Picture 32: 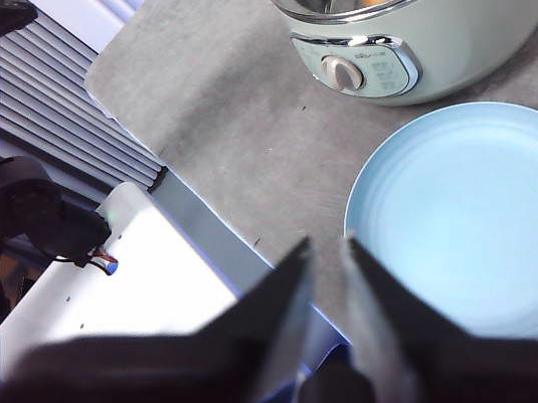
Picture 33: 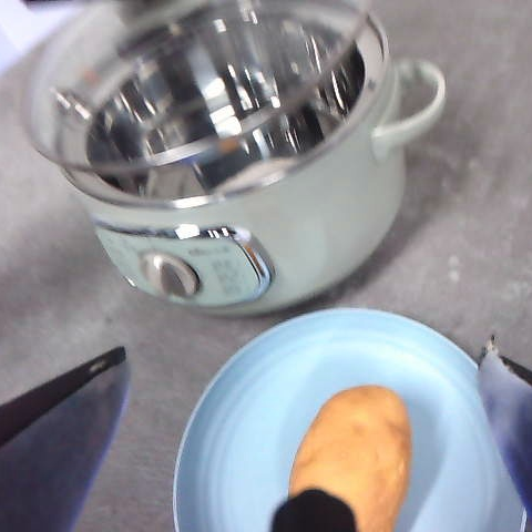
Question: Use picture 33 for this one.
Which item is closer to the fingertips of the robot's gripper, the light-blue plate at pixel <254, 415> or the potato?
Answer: The potato.

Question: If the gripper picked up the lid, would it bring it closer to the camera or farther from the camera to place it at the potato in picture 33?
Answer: Closer.

